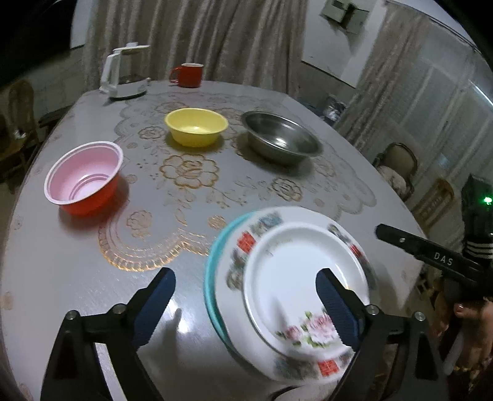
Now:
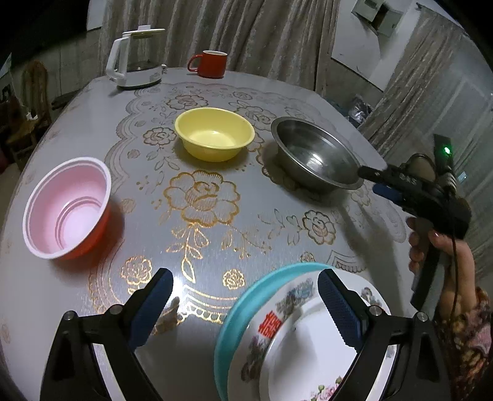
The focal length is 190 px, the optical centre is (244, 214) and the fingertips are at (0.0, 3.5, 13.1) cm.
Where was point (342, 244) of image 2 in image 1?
[309, 201]
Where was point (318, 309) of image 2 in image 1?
[290, 239]
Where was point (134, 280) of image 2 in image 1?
[137, 228]
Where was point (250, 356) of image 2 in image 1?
[233, 266]
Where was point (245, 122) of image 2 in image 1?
[219, 116]
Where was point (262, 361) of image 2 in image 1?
[244, 272]
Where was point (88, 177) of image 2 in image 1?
[100, 158]
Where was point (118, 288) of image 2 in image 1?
[124, 235]
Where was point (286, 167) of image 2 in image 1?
[256, 148]
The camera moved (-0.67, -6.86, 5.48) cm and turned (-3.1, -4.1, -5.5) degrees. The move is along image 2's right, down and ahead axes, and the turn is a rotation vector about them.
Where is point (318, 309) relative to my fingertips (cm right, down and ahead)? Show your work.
In image 1: (290, 239)
Lens distortion: too large to triangulate
Depth by eye ≈ 15.7 cm
Right of the camera ≈ 7.1 cm
Down from the camera ≈ 9.2 cm
From the fingertips = (right, down, depth) - fingertips = (7.1, 9.2, 15.7) - (0.0, 3.5, 13.1) = (7.1, 5.7, 2.6) cm
If I closed now, would that point be between the fingertips? no
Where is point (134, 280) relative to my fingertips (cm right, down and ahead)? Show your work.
In image 1: (137, 228)
Lens distortion: too large to triangulate
Depth by eye ≈ 14.9 cm
Right of the camera ≈ -10.4 cm
Down from the camera ≈ 6.2 cm
From the fingertips = (right, down, depth) - fingertips = (-10.4, 6.2, 14.9) - (0.0, 3.5, 13.1) = (-10.4, 2.7, 1.8) cm
If I closed now, would that point be between the fingertips? no
